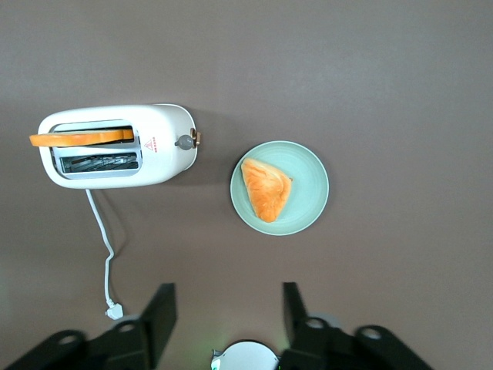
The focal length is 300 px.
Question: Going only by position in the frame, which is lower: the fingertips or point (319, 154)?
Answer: In the frame, the fingertips appear lower than point (319, 154).

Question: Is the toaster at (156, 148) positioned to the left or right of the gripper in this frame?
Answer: Confirmed: left.

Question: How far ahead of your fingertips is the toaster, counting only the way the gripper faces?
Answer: Approximately 31.6 cm.

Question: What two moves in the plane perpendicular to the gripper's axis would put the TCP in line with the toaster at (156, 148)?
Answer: The gripper should go 13.6 cm left and 7.1 cm up.

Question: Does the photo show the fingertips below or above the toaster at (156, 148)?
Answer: In the photo, the fingertips are below the toaster at (156, 148).

